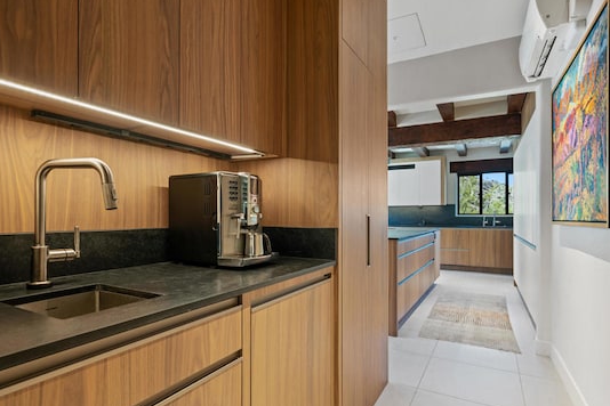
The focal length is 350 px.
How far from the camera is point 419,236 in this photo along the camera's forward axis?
4394mm

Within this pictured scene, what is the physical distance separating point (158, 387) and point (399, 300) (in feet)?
9.94

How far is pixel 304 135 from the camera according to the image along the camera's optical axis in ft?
5.82

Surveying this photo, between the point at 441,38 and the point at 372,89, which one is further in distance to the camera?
the point at 441,38

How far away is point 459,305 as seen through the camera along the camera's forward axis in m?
4.51

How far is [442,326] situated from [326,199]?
2704mm

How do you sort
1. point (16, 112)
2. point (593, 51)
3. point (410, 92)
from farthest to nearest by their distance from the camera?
point (410, 92)
point (593, 51)
point (16, 112)

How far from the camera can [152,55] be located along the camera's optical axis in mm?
1179

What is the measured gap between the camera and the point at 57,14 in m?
0.94

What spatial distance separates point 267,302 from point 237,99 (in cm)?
89

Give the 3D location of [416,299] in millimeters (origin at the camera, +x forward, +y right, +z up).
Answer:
(4281, 1372, -1201)

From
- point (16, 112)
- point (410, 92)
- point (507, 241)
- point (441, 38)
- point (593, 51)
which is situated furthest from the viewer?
point (507, 241)

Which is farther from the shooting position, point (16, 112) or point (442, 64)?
point (442, 64)

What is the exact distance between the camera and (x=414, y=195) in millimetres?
8394

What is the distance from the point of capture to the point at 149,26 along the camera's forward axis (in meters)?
1.17

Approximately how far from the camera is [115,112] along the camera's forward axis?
1096 millimetres

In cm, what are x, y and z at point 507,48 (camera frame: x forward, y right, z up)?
(360, 201, 153)

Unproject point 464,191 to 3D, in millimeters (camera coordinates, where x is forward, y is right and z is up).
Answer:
(8205, 3691, 263)

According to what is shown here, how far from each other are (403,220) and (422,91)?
510cm

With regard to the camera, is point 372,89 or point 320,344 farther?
point 372,89

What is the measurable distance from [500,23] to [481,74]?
65cm

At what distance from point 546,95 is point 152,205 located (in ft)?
10.8

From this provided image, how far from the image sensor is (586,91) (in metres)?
1.95
